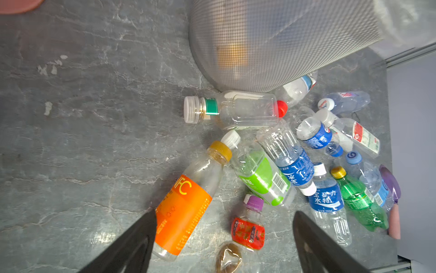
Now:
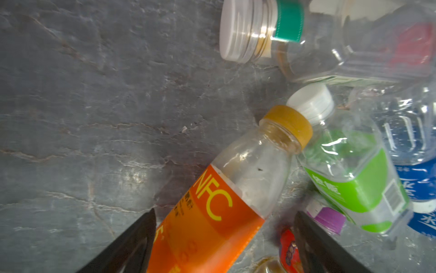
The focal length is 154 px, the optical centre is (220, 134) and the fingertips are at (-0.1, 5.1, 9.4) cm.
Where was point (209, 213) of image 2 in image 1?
[180, 192]
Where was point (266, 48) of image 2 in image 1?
[204, 117]
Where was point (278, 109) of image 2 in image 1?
[214, 143]
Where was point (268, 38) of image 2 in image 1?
[204, 113]
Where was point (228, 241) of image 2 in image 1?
[191, 205]
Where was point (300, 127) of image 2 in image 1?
[224, 150]
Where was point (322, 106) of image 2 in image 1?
[234, 139]
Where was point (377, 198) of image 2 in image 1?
[270, 182]
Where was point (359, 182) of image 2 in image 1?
[258, 174]
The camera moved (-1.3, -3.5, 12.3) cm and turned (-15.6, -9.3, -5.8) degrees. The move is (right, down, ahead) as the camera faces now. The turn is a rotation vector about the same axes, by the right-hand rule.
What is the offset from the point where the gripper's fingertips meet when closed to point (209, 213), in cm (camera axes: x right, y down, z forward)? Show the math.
Match in image 1: (180, 192)
Lens distortion: small
Without the rotation = (180, 192) rotated by (15.6, 9.3, 5.8) degrees = (204, 144)
Parallax in y = 144 - 213 = -69 px
Pixels from centre = 144 - 134 = 10 px
Depth = (focal length * move down - pixels from centre * move ahead) / parallax = (154 * (-3.5) - 10 * 12.3) / (-69) = (-539 - 123) / (-69) = -662 / (-69) = 9.6 cm
Right of the camera ~ -0.7 cm
Down from the camera ~ 4.6 cm
Offset = (right, down, depth) - fingertips = (-0.7, 4.6, 9.6) - (-0.1, 5.1, 9.4) = (-0.6, -0.5, 0.2) cm
Between the fingers? yes
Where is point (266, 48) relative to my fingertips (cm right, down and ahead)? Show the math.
Match in image 1: (204, 117)
Lens distortion: small
Without the rotation = (204, 117) rotated by (15.6, 9.3, 5.8) degrees = (233, 72)
Parallax in x = 233 - 266 = -33 px
Pixels from centre = 233 - 220 = 13 px
Depth = (focal length * move right - pixels from centre * move ahead) / parallax = (154 * (-1.3) - 13 * 12.3) / (-33) = (-200.2 - 159.9) / (-33) = -360.1 / (-33) = 10.9 cm
Right of the camera ~ 3.3 cm
Down from the camera ~ -5.7 cm
Offset = (right, down, depth) - fingertips = (3.3, -5.7, 10.9) - (-0.1, 5.1, 9.4) = (3.4, -10.8, 1.5) cm
Between the fingers? no
